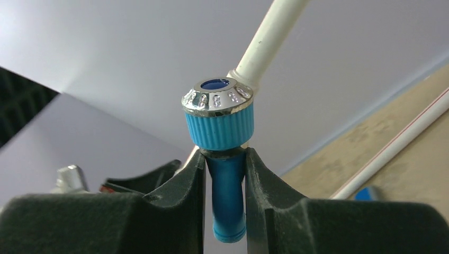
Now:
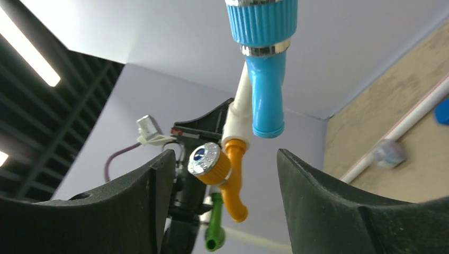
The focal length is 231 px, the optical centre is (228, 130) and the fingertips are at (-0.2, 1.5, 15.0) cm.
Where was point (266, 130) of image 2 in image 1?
[226, 235]
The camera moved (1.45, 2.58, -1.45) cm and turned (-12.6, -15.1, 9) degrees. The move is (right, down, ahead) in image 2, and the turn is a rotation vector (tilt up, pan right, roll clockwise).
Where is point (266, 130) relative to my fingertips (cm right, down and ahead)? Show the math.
Same point in image 1: (226, 235)
Lens distortion: small
Corrected for the turn = (226, 235) rotated by (12.6, 15.1, -9) degrees = (298, 176)
Parallax in y = 176 - 130 = 46 px
Pixels from centre = 176 - 130 = 46 px
Depth = (focal length * move down - pixels from centre * move ahead) / parallax = (231 * 2.58 - 46 * (-1.45)) / 46 = (595.98 - (-66.7)) / 46 = 662.68 / 46 = 14.4 cm
Right of the camera = (x - centre x) * depth / focal length = (266 - 228) * 14.4 / 231 = 2.4 cm
Down from the camera = (y - centre y) * depth / focal length = (130 - 130) * 14.4 / 231 = 0.0 cm
Offset = (right, down, depth) - fingertips = (2.4, 0.0, 14.4) - (-0.2, 1.5, 15.0) = (2.6, -1.5, -0.6) cm
Between the fingers? maybe
